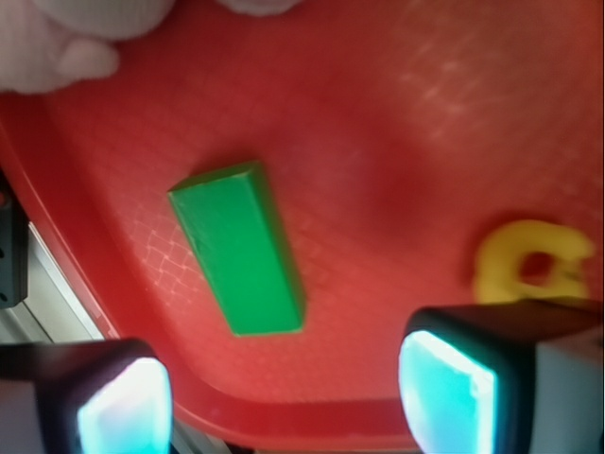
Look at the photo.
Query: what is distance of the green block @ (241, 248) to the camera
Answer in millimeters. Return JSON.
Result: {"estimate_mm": 101}
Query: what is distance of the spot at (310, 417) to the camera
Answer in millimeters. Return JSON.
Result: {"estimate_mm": 151}
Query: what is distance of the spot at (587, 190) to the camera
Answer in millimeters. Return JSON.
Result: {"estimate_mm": 87}
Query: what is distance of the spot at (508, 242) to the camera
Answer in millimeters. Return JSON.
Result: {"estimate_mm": 92}
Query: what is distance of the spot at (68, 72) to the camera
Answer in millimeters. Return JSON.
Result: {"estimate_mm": 74}
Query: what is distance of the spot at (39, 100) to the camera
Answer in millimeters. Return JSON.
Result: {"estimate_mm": 102}
